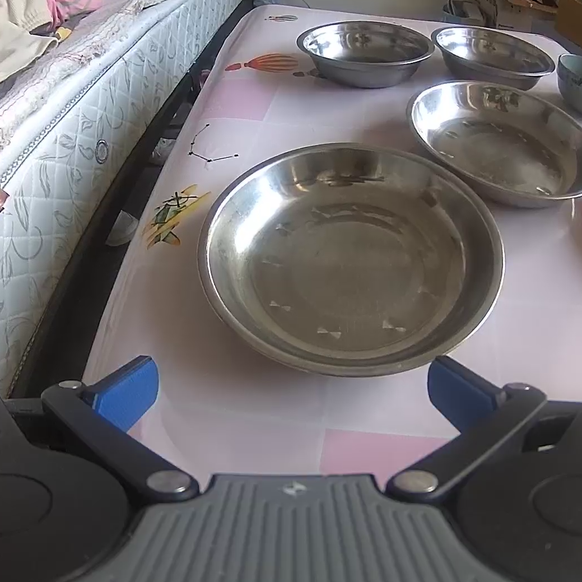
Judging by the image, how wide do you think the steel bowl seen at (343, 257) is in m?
Approximately 0.192 metres.

